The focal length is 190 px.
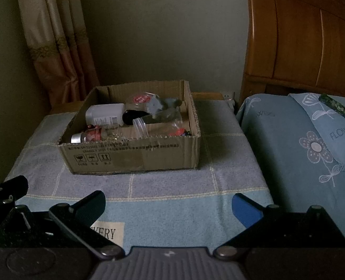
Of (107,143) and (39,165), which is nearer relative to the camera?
(107,143)

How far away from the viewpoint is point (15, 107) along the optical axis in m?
0.541

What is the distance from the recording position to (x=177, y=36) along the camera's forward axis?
33.12 inches

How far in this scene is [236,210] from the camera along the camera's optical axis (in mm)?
122

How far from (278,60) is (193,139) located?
2.157 feet

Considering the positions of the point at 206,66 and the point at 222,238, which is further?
the point at 206,66

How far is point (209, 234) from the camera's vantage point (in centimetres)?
26.0

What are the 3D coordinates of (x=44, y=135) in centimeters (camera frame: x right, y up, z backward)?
(-33.8, 1.6, -44.4)

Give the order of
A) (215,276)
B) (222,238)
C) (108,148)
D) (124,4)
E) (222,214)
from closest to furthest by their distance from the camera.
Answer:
(215,276) < (222,238) < (222,214) < (108,148) < (124,4)

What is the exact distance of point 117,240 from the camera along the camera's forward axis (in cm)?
25.1

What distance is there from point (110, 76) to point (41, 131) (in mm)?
602

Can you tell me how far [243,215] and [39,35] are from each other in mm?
768

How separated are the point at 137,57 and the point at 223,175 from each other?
0.785 meters

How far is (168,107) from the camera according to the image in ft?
1.340

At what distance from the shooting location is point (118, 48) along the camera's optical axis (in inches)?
34.62

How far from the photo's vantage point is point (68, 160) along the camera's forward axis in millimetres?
323

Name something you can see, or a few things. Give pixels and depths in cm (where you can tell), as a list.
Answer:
- cloth (165, 178): 34.1 cm
- silver cap (76, 138)
- white plastic bottle (104, 115): 40.4 cm
- blue flowered pillow (329, 136): 52.2 cm
- red label (141, 99): 45.5 cm
- wooden headboard (308, 36): 61.8 cm

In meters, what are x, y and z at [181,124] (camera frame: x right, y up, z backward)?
(0.019, 0.033, -0.416)
